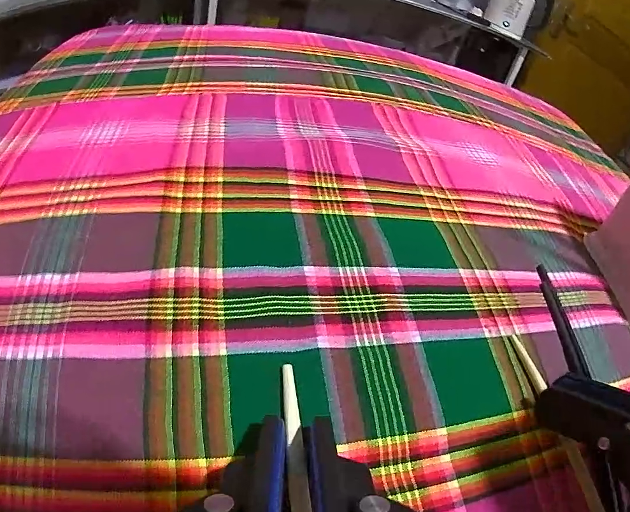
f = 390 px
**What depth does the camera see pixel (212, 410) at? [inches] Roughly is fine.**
5 in from the camera.

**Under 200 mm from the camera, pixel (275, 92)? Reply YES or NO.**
NO

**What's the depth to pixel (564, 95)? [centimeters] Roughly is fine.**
About 132 cm from the camera.

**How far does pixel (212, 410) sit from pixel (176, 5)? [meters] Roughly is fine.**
They're about 1.16 m apart.

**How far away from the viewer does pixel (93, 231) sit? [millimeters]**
Looks like 159 mm.

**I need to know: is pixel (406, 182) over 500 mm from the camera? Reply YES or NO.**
NO

